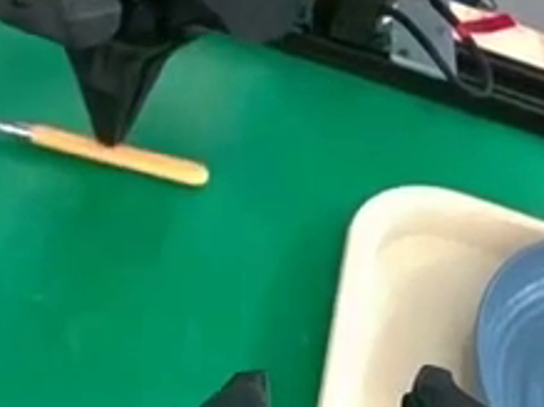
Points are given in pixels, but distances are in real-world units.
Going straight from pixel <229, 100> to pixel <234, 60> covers 5.2 cm.
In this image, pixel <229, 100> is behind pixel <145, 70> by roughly 11.5 cm.
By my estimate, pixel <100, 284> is 38.8 cm from the camera.
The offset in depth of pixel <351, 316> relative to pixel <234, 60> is -19.4 cm.
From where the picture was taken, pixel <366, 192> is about 50.0 cm away.
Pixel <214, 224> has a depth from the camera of 44.2 cm.
